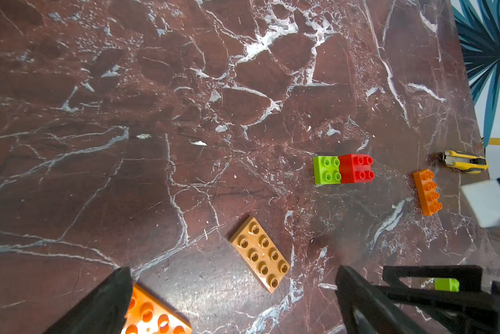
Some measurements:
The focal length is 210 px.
Question: The orange oblong brick near (432,205) never gets reached by a sideways scan starting at the image centre if the scan goes which way, left or right?
Answer: left

Question: If this photo were mirrored by mistake, on which side of the lime green square brick near (327,174) would the orange oblong brick near (432,205) appear, left or right?
Answer: left

Question: Would panning the wrist camera slightly right bring the lime green square brick near (327,174) nearer the image centre?
Answer: yes

